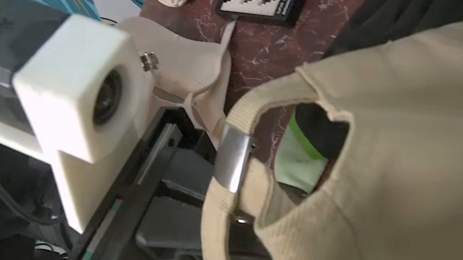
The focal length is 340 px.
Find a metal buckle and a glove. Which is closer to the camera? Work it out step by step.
Metal buckle: at (235, 142), depth ≈ 10.8 cm
Glove: at (398, 11), depth ≈ 31.0 cm
Comparison: 10.8 < 31.0
Closer to the camera: metal buckle
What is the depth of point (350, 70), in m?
0.125
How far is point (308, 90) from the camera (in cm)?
11.9
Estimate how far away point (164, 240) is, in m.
0.144
